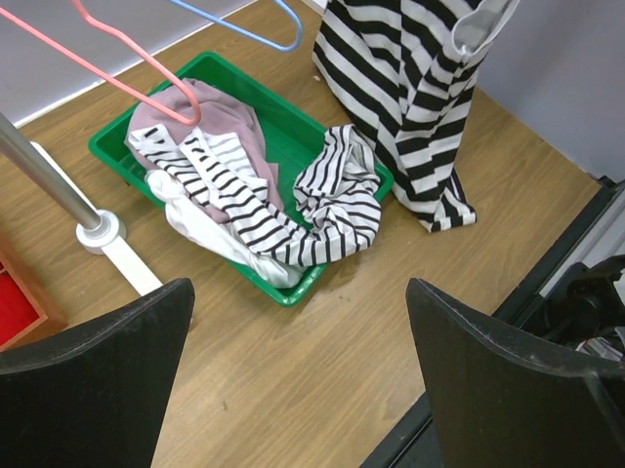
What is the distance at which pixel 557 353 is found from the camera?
0.075 metres

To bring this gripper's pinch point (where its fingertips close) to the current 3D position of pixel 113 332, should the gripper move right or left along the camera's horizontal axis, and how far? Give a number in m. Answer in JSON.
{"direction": "left", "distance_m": 0.042}

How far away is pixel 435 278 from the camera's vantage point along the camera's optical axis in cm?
56.3

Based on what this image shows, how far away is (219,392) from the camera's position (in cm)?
48.1

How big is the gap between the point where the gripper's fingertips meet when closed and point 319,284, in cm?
39.9

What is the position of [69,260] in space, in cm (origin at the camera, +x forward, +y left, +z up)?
(52.8, 34.2, -3.1)

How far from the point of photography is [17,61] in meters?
0.549

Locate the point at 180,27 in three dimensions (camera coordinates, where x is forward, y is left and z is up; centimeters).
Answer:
(69.1, 24.6, 38.5)

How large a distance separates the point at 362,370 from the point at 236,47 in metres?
0.601

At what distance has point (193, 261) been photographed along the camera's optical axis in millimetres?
542

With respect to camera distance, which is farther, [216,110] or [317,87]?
[317,87]

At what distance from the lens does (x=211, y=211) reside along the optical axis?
1.577ft

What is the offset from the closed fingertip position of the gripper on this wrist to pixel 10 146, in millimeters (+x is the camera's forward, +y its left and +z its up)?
(192, 269, 102)

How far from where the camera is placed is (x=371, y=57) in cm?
53.9

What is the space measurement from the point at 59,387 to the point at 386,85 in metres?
0.545

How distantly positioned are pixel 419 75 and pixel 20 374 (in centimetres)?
46.2

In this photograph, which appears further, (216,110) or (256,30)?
(256,30)

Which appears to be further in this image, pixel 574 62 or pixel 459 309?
pixel 574 62

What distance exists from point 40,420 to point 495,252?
61.5cm

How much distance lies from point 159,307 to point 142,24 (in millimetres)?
690

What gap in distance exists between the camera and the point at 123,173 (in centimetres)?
51.6

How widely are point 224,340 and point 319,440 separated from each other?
0.174 m

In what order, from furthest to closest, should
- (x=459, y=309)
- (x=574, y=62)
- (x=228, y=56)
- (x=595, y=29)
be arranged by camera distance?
(x=228, y=56)
(x=574, y=62)
(x=595, y=29)
(x=459, y=309)

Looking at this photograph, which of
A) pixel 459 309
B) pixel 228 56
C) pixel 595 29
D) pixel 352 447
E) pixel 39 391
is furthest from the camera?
pixel 228 56

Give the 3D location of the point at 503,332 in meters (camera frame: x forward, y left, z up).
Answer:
(0.089, -0.044, -0.022)

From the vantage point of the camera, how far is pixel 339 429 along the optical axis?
477 millimetres

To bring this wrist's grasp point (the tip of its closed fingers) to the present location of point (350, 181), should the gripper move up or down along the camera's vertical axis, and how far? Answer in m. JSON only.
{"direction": "up", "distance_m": 0.098}
